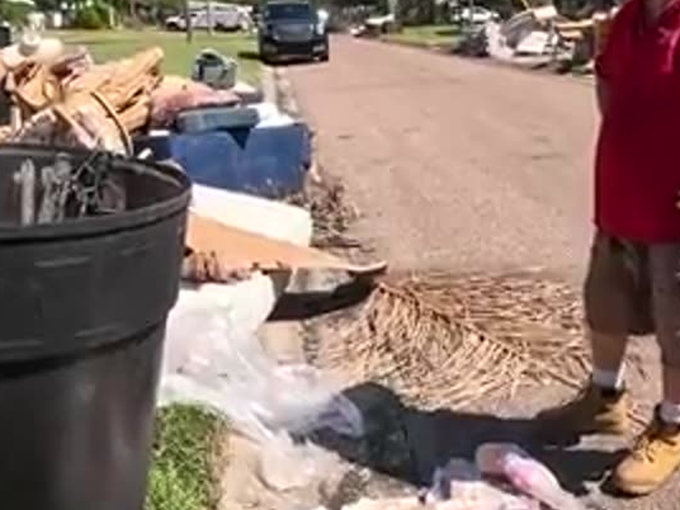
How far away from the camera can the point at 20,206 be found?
2.91 m

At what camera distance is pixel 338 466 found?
11.3ft

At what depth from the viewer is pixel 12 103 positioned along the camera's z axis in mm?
6671

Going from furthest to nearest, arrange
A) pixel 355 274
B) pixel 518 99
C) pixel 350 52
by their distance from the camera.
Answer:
pixel 350 52, pixel 518 99, pixel 355 274

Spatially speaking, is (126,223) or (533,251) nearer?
(126,223)

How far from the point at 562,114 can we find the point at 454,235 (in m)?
7.30

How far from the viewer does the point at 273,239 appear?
5198mm

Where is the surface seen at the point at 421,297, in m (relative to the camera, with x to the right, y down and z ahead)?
(0.39, 0.20, 5.03)

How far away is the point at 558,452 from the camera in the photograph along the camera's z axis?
3.46 m

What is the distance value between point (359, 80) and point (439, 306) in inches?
622

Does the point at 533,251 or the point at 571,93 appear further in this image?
the point at 571,93

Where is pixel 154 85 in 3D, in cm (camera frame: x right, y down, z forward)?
(-131, -122, 773)

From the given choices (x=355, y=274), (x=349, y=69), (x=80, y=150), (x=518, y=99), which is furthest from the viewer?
(x=349, y=69)

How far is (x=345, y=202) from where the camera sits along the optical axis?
7665mm

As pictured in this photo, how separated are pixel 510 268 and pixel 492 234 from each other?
88 centimetres

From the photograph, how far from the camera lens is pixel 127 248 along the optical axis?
2216 mm

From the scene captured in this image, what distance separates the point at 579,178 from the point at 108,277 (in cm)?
673

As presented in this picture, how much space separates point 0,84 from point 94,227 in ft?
16.2

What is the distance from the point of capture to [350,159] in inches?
390

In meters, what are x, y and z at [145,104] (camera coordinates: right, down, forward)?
(-1.31, -1.03, 7.37)

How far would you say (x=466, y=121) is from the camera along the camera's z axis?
42.2ft

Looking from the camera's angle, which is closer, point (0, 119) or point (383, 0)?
point (0, 119)

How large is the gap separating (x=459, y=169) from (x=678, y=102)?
20.8 feet
